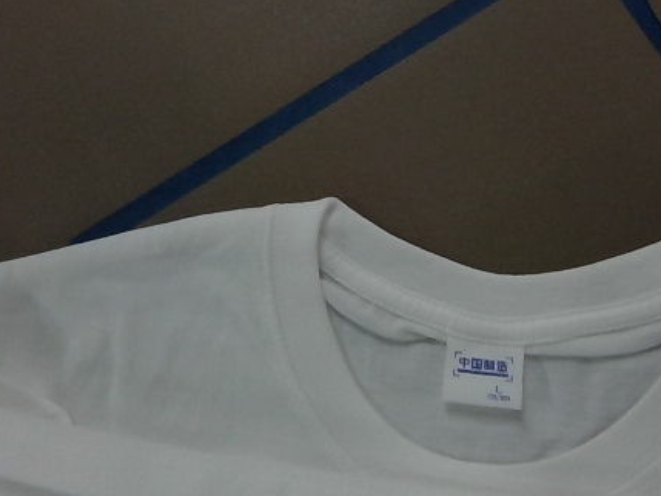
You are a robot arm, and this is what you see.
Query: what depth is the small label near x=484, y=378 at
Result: 27.5 cm
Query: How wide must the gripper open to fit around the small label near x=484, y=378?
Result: 3.0 cm
